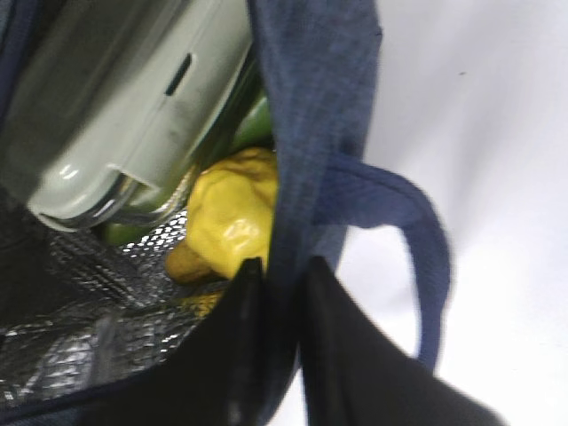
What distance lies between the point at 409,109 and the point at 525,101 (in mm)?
64

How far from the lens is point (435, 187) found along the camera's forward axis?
10.46 inches

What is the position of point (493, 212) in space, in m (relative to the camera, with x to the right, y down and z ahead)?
(0.123, 0.009, 0.260)

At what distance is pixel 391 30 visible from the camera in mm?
263

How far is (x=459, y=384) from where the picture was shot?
27.3cm

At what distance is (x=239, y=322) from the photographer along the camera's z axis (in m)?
0.085

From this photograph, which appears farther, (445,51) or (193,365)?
(445,51)

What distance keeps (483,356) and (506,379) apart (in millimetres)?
19

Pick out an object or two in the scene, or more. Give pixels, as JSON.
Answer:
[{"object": "pear", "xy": [232, 213]}, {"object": "bag wall", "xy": [311, 80]}, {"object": "box", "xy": [115, 98]}, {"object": "green cucumber", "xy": [255, 118]}]

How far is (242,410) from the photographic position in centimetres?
6.2

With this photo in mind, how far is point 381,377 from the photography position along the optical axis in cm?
6.7

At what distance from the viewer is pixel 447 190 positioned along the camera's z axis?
26.4cm

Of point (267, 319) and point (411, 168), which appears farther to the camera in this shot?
point (411, 168)

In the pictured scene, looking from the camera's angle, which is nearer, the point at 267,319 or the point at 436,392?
the point at 436,392

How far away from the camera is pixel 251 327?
0.280 feet

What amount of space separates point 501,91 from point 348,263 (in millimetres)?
136

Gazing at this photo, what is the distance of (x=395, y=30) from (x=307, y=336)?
218 mm

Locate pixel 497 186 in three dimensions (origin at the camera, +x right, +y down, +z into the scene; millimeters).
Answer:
(125, -6, 259)
